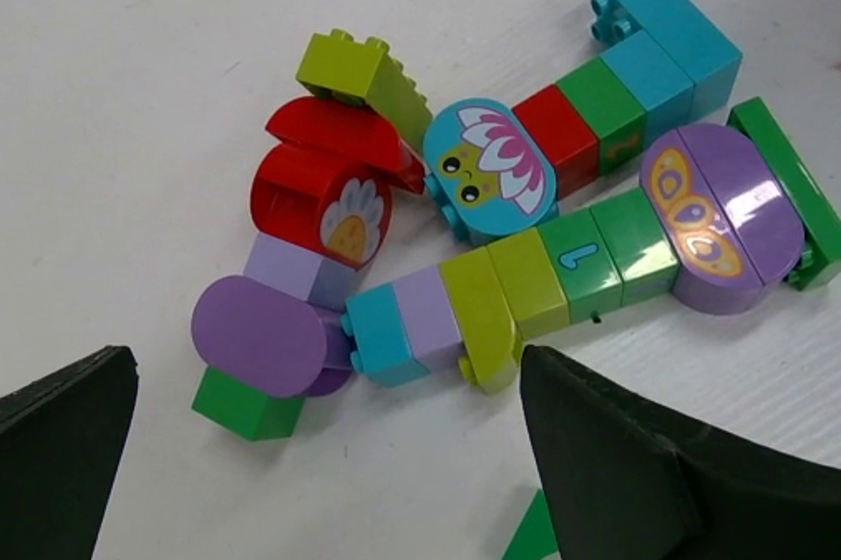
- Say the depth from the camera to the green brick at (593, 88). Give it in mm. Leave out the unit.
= 245
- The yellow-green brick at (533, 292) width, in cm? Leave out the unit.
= 1.9
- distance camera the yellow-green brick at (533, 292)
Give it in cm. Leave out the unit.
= 22.8
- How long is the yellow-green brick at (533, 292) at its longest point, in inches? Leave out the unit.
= 1.5
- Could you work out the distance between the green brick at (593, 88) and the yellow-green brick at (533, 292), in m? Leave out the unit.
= 0.084
